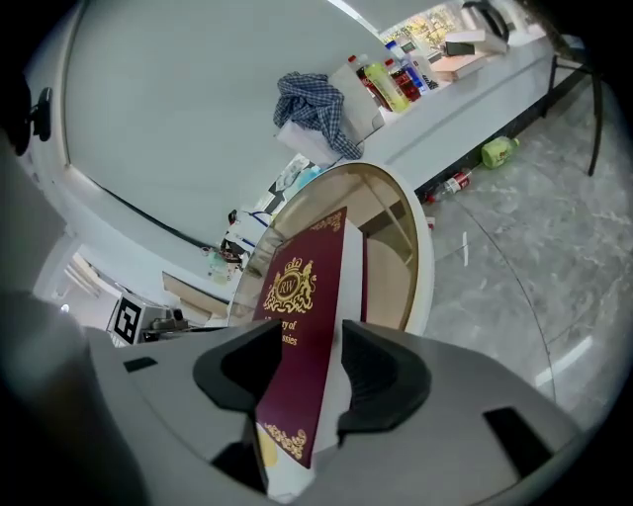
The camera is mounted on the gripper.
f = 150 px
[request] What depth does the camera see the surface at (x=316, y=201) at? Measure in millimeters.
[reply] 541
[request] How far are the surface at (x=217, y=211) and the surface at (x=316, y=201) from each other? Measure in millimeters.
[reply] 731
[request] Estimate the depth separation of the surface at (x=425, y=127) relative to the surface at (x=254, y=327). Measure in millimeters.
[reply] 280
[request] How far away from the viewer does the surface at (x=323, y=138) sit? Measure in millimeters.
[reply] 446
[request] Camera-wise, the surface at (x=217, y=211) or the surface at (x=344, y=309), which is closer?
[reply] surface at (x=344, y=309)
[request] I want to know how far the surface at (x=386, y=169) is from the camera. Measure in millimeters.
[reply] 199
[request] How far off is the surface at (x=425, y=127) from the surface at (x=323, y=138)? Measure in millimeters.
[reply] 360
